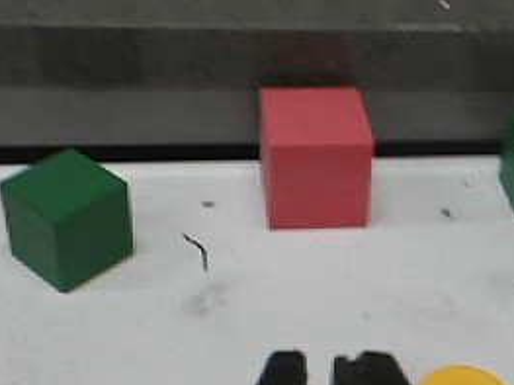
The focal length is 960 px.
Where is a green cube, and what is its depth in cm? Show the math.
Pixel: (69, 208)
Edges: (10, 248), (127, 189)
Apparent size = sqrt((127 - 10)**2 + (248 - 189)**2) = 131 px
Real size ~ 7.2 cm
Depth = focal length * real size / apparent size = 960 * 7.2 / 131 = 52.8 cm
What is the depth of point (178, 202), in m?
0.578
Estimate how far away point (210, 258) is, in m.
0.538
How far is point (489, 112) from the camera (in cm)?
62.4
